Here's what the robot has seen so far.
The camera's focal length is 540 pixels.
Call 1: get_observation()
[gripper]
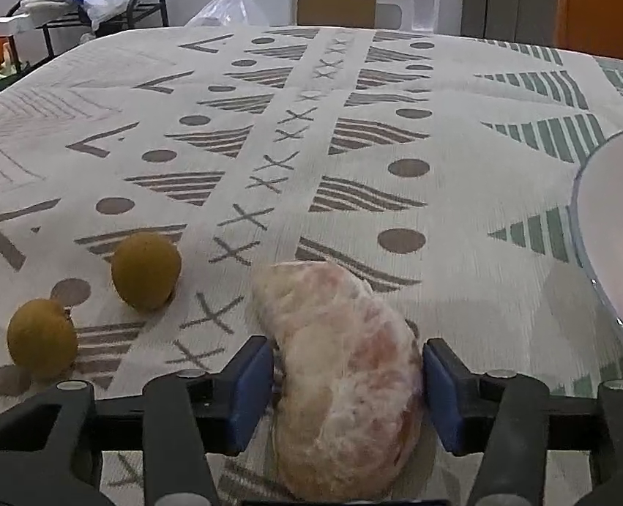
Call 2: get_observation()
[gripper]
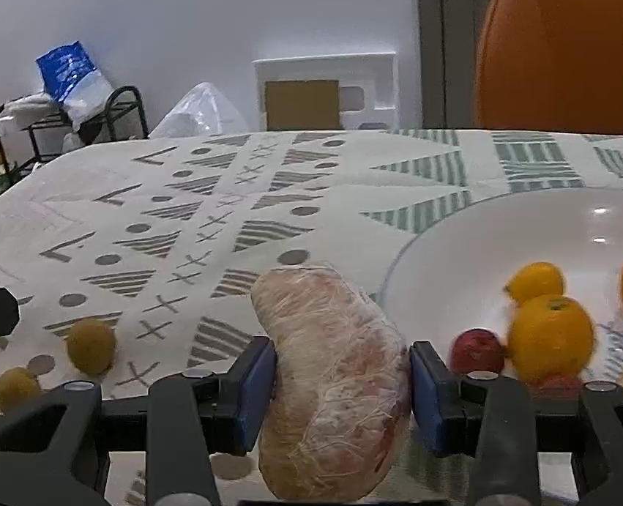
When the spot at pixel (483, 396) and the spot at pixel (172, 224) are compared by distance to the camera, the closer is the spot at pixel (483, 396).
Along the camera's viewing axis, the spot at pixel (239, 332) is 10.7 inches out.
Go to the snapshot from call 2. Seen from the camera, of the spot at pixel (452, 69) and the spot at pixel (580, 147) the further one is the spot at pixel (452, 69).
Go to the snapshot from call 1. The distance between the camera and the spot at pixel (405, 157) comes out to 10.0 inches.
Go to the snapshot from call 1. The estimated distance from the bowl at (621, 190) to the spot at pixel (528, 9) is 58.3 inches.
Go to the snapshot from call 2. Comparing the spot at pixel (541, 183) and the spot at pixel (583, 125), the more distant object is the spot at pixel (583, 125).
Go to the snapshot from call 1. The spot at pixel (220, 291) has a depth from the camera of 7.8 inches.
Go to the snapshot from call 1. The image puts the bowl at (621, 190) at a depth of 7.5 inches.
